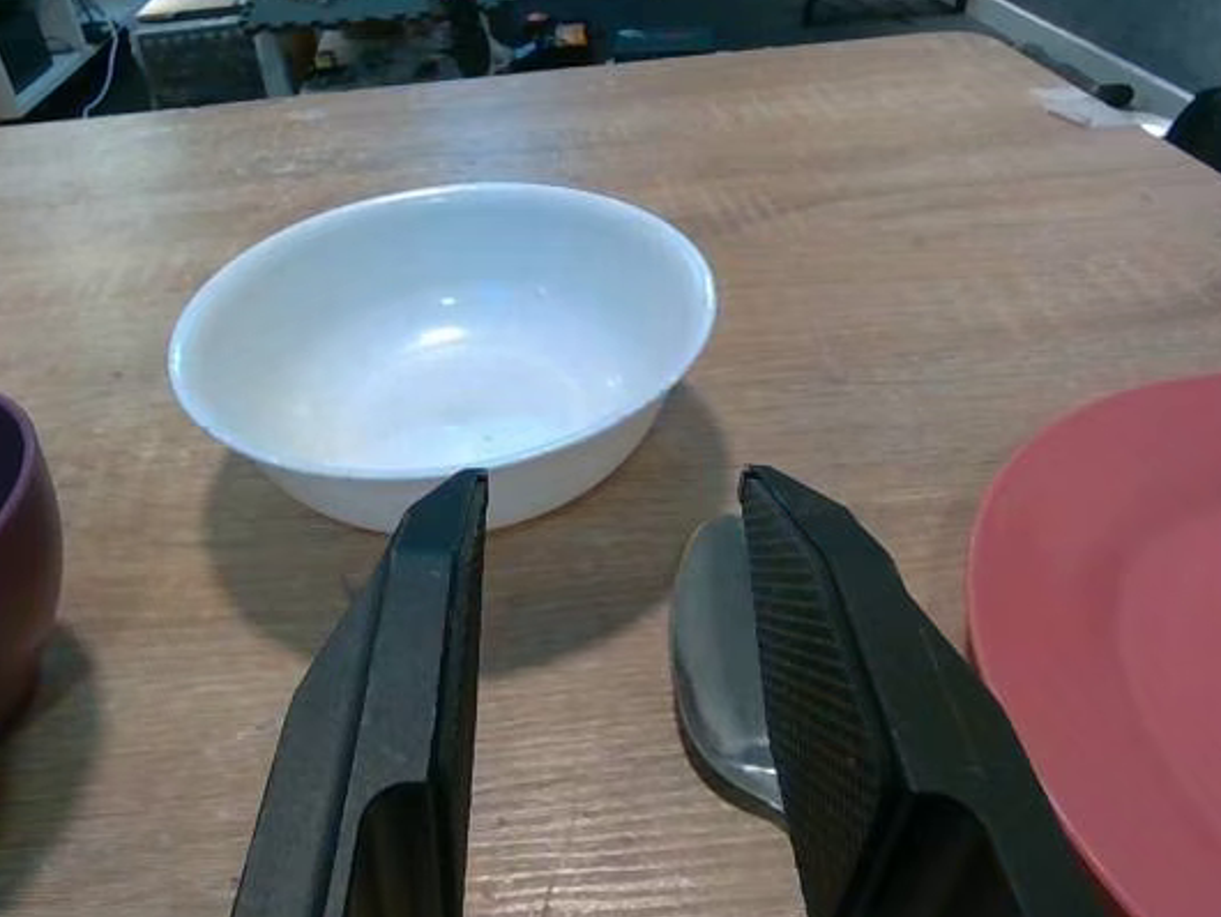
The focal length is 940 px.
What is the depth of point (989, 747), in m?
0.067
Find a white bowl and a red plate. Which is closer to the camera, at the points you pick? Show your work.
White bowl: at (448, 335), depth: about 32.6 cm
Red plate: at (1125, 620), depth: about 21.3 cm
Comparison: 21.3 < 32.6
Closer to the camera: red plate
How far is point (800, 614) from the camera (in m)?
0.086
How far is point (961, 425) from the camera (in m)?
0.283
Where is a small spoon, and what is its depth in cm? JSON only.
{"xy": [722, 643], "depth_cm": 20.0}
